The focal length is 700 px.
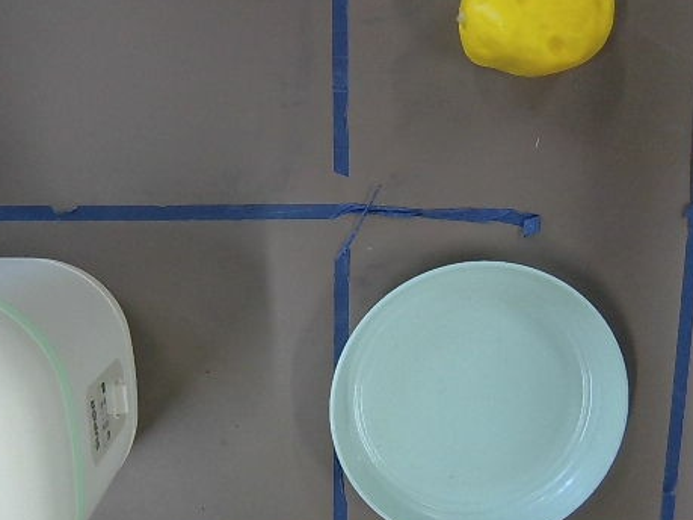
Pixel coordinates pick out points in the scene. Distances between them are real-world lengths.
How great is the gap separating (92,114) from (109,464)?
0.220m

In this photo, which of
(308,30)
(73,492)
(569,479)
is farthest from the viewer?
(569,479)

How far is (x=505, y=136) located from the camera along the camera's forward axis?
46.1 centimetres

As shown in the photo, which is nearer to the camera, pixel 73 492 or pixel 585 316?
pixel 73 492

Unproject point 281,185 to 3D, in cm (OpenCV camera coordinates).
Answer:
(-4.3, -4.9, 46.2)

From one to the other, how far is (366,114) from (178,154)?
0.124 metres

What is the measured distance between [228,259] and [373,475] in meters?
0.178

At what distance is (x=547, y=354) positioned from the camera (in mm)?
474

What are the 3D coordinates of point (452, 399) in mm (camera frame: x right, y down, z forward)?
(73, 97, 478)

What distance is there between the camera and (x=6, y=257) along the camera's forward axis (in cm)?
46.5

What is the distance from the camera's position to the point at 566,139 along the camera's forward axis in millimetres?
462

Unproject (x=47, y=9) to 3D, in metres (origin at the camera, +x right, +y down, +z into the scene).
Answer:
(-0.187, -0.156, 0.444)

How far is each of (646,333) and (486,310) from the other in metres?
0.116

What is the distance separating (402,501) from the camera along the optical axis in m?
0.479

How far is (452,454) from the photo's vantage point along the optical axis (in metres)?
0.483

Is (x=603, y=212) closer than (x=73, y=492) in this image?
No

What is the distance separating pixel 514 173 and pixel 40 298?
299mm

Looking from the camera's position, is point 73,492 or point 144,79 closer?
point 73,492

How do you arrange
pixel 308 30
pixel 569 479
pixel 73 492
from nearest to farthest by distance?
pixel 73 492
pixel 308 30
pixel 569 479

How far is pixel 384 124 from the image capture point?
1.504 ft

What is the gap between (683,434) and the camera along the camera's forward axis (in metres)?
0.493

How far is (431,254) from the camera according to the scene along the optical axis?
0.471 metres

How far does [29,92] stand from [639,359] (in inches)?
17.50
